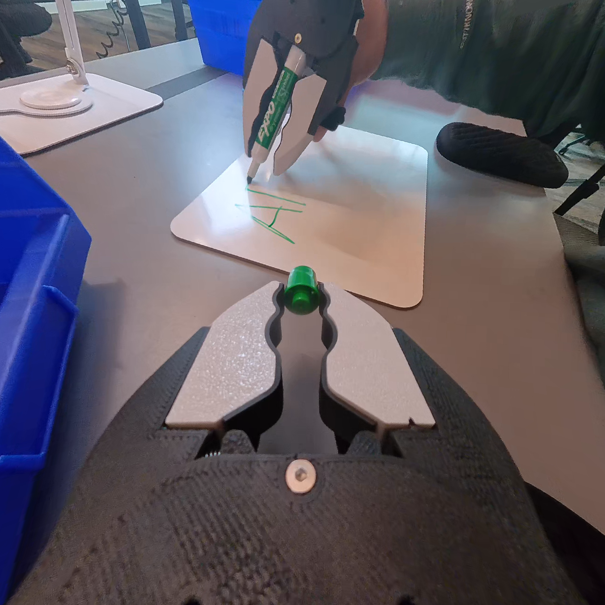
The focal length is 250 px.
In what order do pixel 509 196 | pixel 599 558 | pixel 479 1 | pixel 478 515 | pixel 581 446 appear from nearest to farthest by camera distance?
1. pixel 478 515
2. pixel 599 558
3. pixel 581 446
4. pixel 479 1
5. pixel 509 196

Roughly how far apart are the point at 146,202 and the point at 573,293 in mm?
417

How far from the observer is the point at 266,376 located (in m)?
0.07

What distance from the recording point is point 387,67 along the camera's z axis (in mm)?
259

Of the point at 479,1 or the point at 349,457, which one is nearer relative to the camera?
the point at 349,457

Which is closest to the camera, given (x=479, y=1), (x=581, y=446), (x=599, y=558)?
(x=599, y=558)

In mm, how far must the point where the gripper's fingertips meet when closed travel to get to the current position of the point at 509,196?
356

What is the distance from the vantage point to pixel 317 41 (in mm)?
206

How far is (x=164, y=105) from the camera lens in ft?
1.23

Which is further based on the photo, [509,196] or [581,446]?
[509,196]

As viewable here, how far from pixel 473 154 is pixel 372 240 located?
25.1cm

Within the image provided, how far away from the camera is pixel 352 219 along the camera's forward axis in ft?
0.87

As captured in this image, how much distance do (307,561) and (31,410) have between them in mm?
131

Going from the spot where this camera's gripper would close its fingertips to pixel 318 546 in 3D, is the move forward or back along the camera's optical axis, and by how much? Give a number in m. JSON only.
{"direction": "back", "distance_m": 0.103}

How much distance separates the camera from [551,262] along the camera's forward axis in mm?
263

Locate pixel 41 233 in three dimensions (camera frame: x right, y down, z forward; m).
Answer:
(-0.147, -0.039, 0.143)

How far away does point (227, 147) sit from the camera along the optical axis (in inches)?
12.76

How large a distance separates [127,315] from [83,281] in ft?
0.16

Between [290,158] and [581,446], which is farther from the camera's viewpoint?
[290,158]

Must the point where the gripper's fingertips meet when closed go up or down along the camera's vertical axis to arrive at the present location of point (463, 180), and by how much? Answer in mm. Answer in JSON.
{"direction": "up", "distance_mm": 158}

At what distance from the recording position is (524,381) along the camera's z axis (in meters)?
0.18

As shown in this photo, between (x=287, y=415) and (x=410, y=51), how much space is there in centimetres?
34.6

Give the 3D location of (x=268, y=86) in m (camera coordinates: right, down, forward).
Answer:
(-0.031, -0.201, 0.237)

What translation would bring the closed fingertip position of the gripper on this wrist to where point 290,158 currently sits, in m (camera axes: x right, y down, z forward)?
(-0.012, -0.139, 0.115)

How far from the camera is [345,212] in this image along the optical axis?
27.0 cm

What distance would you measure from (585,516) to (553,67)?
364 millimetres

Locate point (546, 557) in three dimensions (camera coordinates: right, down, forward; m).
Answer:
(0.042, 0.044, 0.043)
